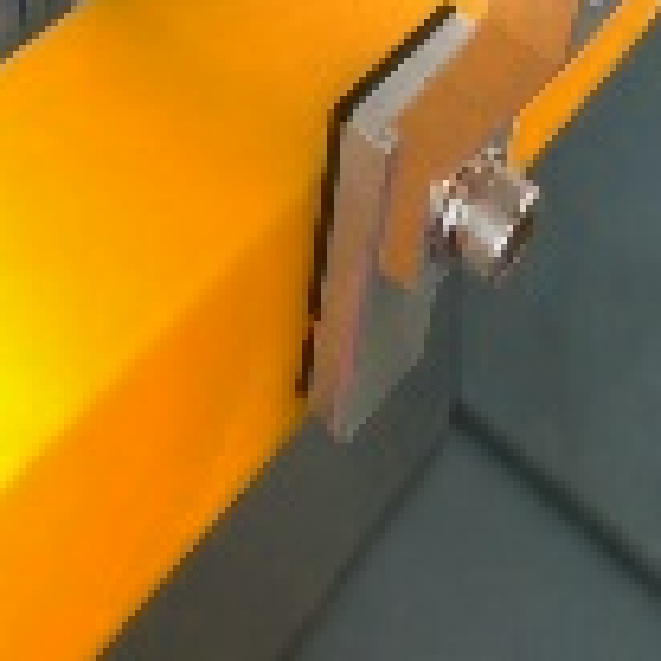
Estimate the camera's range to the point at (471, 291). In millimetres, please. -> I'd estimate 473 mm.
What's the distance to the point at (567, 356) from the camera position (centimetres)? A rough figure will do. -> The depth is 46 cm.
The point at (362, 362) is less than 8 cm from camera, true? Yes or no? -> no
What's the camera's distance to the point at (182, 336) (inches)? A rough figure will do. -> Somewhere near 5 in.
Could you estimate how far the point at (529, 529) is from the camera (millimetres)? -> Roughly 456 mm from the viewpoint.
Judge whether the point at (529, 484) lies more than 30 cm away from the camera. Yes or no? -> yes
